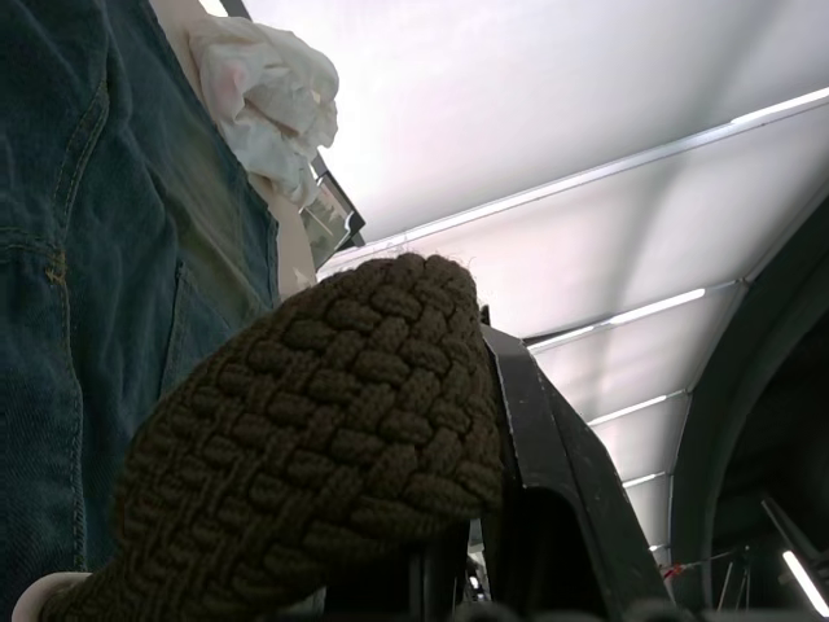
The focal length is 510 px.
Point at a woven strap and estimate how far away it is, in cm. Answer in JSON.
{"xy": [329, 441], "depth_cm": 6.0}
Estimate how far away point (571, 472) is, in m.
0.063
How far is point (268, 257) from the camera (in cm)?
53.3
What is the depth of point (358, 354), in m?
0.063
